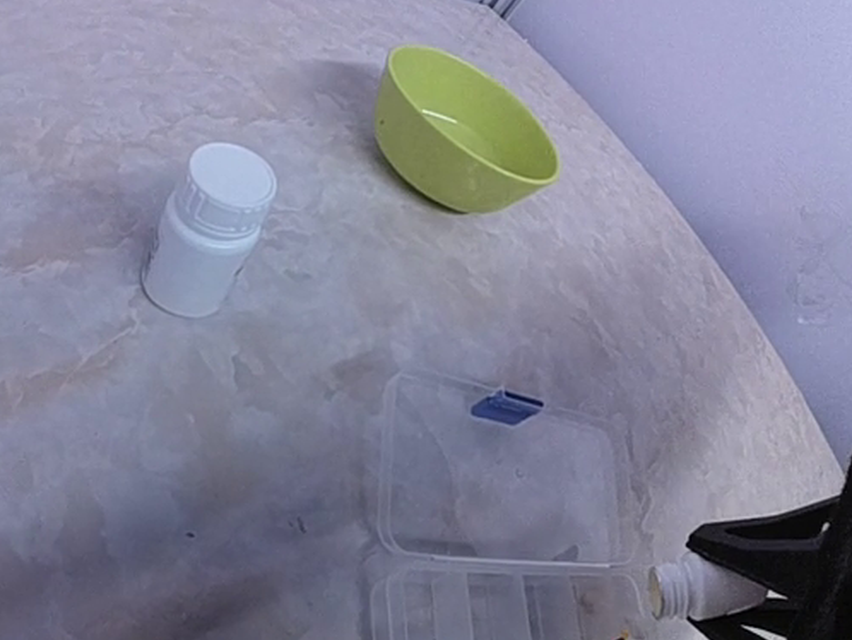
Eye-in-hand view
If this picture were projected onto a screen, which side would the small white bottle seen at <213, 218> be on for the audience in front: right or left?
left
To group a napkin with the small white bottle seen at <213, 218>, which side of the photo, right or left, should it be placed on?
left
